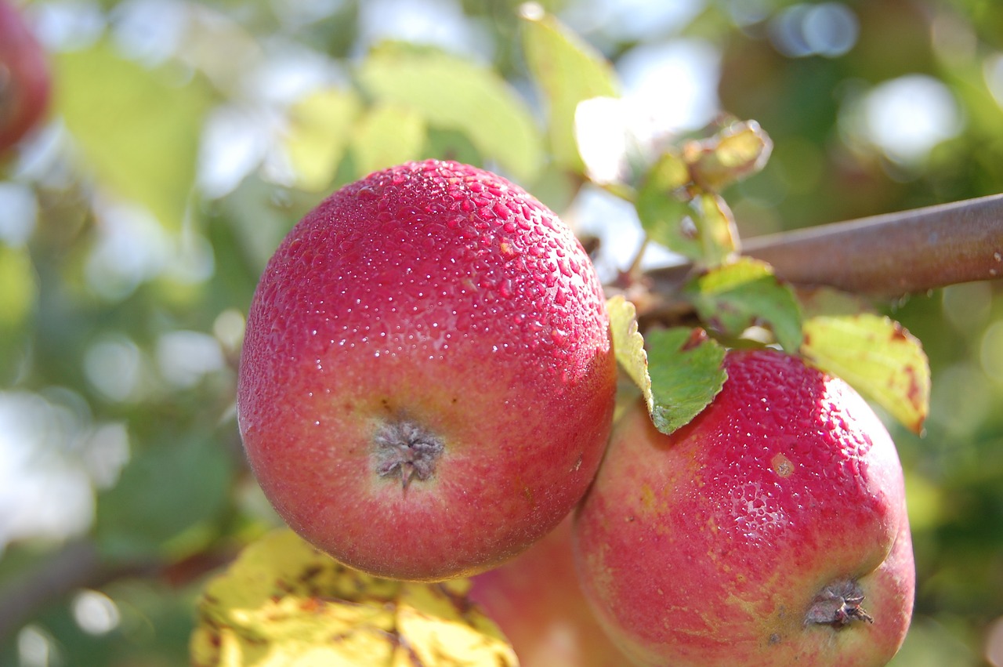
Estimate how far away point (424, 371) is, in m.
0.377
